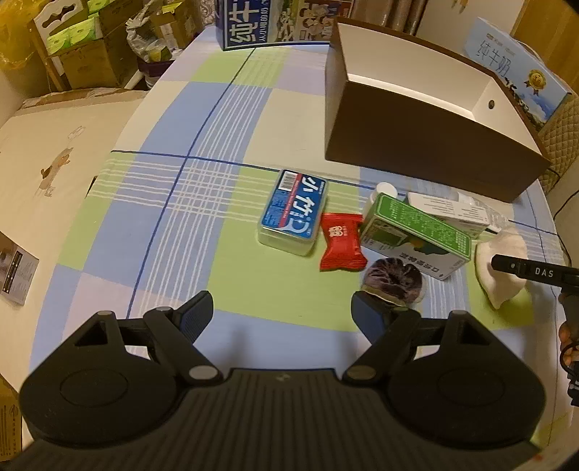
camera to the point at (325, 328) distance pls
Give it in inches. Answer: ~9.4 inches
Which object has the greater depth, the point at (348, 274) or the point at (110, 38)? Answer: the point at (110, 38)
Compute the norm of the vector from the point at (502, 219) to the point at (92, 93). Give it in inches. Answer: ~53.1 inches
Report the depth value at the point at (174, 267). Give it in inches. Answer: ~10.0 inches
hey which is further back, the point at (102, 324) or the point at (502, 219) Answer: the point at (502, 219)
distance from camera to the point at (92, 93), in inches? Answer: ~31.6 inches
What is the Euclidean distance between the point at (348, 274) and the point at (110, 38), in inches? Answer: ~44.8 inches
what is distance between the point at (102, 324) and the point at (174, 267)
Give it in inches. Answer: ~7.2 inches
